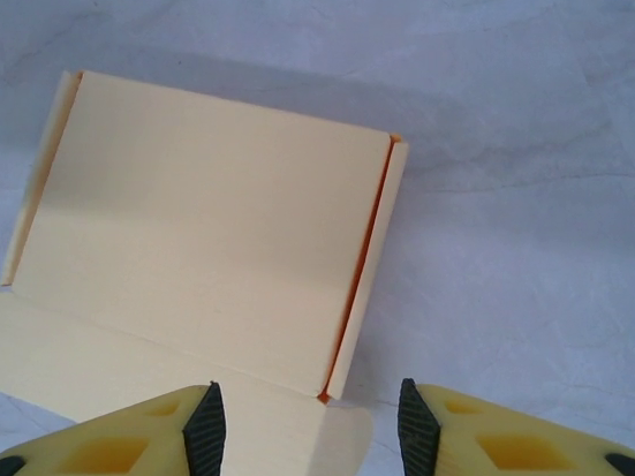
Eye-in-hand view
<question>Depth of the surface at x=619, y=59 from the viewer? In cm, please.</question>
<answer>19.9 centimeters</answer>
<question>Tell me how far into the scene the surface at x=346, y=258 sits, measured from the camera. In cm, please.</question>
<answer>16.8 centimeters</answer>
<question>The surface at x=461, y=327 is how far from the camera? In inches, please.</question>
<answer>7.8 inches</answer>
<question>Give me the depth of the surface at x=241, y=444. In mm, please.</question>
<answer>163 millimeters</answer>
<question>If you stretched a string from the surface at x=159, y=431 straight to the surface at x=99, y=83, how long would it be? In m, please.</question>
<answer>0.175 meters</answer>
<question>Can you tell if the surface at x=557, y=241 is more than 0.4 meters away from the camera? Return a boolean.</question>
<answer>false</answer>
